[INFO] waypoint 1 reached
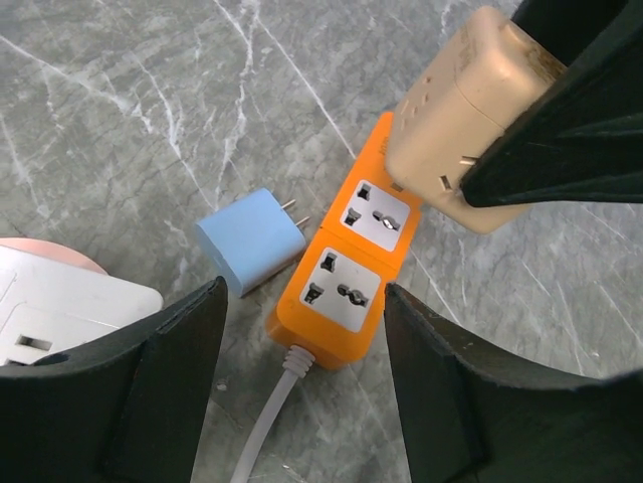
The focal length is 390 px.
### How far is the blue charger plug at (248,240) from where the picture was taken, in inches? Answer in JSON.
{"answer_in": 7.7}

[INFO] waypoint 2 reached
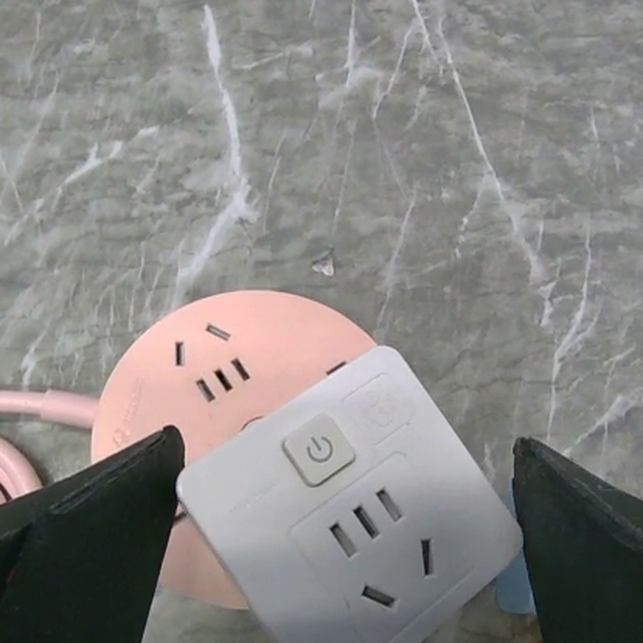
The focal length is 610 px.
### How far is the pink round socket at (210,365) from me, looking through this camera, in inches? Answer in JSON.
{"answer_in": 7.5}

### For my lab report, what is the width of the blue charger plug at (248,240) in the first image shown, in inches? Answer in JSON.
{"answer_in": 1.8}

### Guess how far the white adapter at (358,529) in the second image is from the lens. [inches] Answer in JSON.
{"answer_in": 5.1}

